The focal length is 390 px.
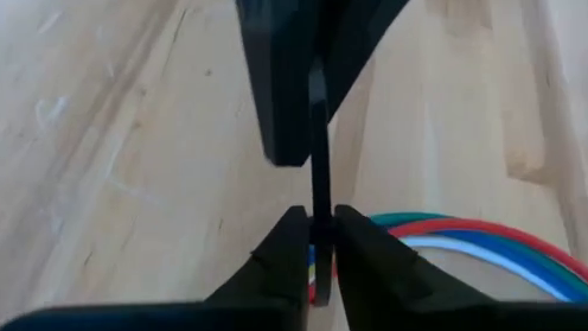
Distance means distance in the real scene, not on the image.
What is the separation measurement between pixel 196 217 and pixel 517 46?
216 mm

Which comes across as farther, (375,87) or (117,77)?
(375,87)

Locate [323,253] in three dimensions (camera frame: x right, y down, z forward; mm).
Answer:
(8, 24, 105)

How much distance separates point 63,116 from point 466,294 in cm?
16.5

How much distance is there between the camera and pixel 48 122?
0.518ft

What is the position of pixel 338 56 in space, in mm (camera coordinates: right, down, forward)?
(11, -27, 96)

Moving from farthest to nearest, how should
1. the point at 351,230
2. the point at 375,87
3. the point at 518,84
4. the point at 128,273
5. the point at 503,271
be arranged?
1. the point at 518,84
2. the point at 375,87
3. the point at 503,271
4. the point at 128,273
5. the point at 351,230

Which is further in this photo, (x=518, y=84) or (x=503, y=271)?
(x=518, y=84)

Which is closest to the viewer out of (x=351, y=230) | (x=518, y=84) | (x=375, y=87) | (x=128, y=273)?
(x=351, y=230)

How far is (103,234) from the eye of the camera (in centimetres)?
14.3

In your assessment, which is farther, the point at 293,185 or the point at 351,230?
the point at 293,185

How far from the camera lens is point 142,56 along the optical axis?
0.596 ft

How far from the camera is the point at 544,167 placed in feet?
0.645

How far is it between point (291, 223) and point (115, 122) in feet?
0.361

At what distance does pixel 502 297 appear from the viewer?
161 mm

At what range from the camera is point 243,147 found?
17.1cm

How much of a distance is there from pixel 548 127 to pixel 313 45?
0.582ft

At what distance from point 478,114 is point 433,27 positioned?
0.204 ft

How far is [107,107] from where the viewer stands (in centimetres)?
16.6

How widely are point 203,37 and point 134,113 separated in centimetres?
5.6

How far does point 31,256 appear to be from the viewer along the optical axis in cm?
13.4

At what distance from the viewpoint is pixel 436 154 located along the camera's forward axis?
7.39 inches

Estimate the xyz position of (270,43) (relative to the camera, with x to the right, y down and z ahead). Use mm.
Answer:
(-6, -29, 93)
